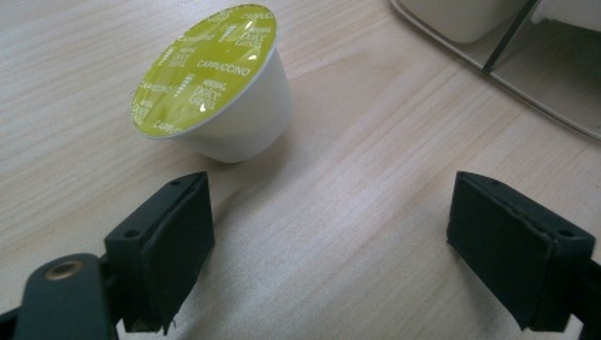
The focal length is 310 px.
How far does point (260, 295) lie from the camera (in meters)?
0.097

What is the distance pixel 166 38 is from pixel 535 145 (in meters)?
0.174

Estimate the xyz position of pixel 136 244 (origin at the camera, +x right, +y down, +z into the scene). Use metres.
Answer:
(-0.031, 0.014, 0.059)

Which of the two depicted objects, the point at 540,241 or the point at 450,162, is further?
the point at 450,162

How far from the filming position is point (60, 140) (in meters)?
0.125

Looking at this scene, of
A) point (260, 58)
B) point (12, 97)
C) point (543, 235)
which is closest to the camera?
point (543, 235)

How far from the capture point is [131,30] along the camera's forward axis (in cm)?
15.7

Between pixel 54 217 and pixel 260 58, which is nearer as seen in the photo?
pixel 260 58

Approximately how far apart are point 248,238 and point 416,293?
0.057 metres

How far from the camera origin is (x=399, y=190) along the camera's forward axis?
0.114 meters

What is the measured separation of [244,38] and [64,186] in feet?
0.290

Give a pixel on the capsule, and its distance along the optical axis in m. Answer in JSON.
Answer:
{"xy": [213, 78], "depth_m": 0.088}

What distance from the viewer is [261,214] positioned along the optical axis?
10.9 cm

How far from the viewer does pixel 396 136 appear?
125 millimetres

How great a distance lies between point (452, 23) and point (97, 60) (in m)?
0.168

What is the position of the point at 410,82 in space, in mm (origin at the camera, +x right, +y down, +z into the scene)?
(50, -40, 140)

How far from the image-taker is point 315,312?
0.309 ft

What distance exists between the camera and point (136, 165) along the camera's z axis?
0.119 metres
